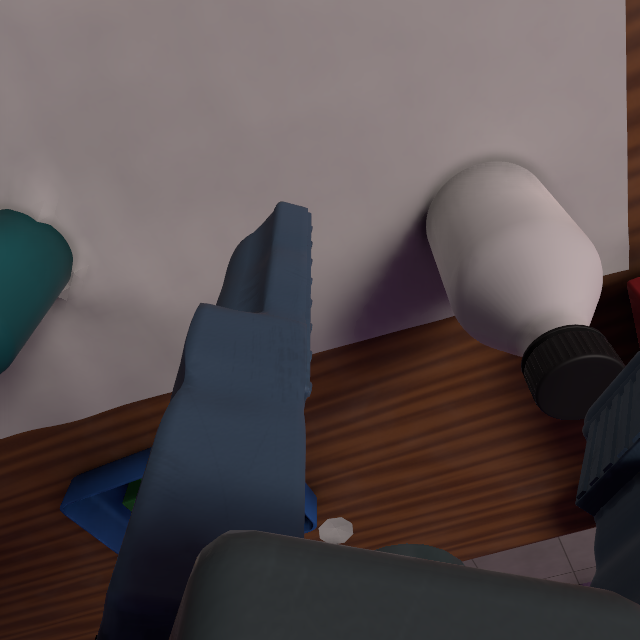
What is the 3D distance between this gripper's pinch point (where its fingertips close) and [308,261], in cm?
3.1

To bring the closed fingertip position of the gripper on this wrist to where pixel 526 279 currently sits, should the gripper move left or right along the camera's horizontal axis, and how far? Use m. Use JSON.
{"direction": "right", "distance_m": 0.088}

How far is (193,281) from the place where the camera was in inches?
12.73

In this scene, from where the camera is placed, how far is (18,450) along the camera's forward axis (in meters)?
0.419

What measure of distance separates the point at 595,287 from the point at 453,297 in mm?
57

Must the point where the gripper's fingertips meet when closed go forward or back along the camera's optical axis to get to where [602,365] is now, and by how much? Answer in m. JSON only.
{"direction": "forward", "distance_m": 0.032}

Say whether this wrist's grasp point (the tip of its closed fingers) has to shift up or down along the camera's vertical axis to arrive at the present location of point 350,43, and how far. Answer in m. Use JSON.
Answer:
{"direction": "up", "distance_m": 0.112}

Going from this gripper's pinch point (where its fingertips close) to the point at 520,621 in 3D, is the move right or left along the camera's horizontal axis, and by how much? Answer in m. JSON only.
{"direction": "right", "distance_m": 0.018}

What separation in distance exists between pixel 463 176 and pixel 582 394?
0.437ft

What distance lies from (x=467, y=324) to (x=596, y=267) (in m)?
0.057

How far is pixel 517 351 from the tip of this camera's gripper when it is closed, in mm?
116

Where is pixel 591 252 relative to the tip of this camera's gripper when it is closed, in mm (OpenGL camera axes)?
(118, 11, -72)

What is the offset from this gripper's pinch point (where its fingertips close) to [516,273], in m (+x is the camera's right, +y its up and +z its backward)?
(0.085, 0.002, -0.065)

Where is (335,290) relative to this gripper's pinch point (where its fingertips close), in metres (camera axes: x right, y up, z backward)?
(0.015, 0.002, -0.179)

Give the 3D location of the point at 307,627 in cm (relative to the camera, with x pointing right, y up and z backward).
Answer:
(-0.1, -1.6, -2.8)

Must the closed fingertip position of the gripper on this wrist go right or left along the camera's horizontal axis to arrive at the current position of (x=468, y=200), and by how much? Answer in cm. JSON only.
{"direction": "right", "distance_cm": 7.7}

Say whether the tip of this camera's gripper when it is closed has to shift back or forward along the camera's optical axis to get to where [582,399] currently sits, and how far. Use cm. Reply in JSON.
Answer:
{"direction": "forward", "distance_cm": 4.2}

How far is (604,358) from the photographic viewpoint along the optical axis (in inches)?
7.09

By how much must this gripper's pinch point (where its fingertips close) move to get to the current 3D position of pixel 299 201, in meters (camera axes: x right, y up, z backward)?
(-0.005, 0.049, -0.146)

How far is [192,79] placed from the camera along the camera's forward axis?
259 millimetres
